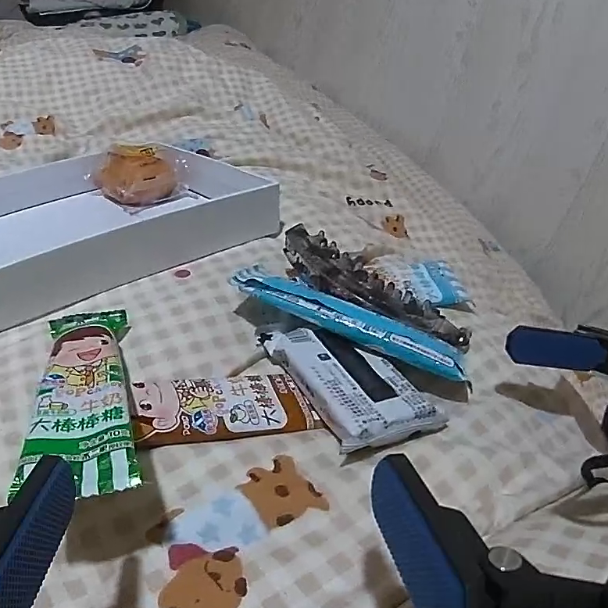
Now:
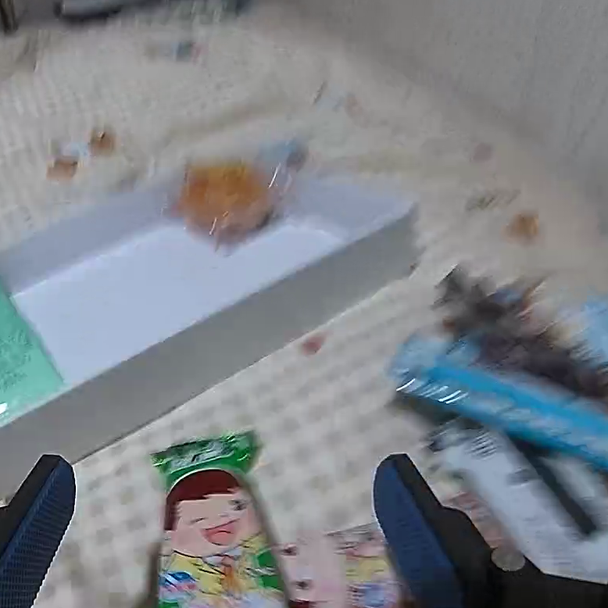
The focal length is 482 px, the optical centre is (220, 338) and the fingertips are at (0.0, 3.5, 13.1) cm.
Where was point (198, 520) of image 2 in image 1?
[75, 349]
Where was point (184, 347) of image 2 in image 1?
[83, 254]
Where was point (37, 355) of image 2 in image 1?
out of view
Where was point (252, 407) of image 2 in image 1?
[128, 305]
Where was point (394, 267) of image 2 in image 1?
[263, 229]
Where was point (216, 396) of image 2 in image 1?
[102, 299]
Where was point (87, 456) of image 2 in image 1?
[0, 332]
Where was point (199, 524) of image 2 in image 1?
[75, 351]
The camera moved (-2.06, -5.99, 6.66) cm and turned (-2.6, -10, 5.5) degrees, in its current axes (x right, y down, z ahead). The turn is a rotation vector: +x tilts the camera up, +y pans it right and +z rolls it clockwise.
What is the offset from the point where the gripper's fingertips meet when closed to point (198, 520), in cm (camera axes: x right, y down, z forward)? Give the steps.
Match in image 1: (75, 349)
Lens distortion: small
With the camera's turn undone = (75, 349) rotated by (2.6, 10, -5.5) degrees = (164, 337)
Shift in y = 337 − 520 = -183 px
Pixels from centre = 337 − 338 = -1 px
Depth = (focal length × move down − pixels from centre × move ahead) / shift = (482 × (-5.99) − (-1) × 6.66) / (-183) = (-2887.18 − (-6.66)) / (-183) = -2880.52 / (-183) = 15.7 cm
Right of the camera ≈ -0.8 cm
Down from the camera ≈ 6.2 cm
From the fingertips = (right, down, depth) − fingertips = (-0.8, 6.2, 15.7) − (0.0, 3.5, 13.1) = (-0.8, 2.7, 2.6) cm
Between the fingers? no
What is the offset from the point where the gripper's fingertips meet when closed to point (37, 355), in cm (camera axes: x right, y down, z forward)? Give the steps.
Match in image 1: out of view, so can't triangulate
Depth by eye ≈ 25.8 cm
Right of the camera ≈ -10.3 cm
Down from the camera ≈ 0.9 cm
From the fingertips = (right, down, depth) − fingertips = (-10.3, 0.9, 25.8) − (0.0, 3.5, 13.1) = (-10.3, -2.6, 12.7) cm
Between the fingers? no
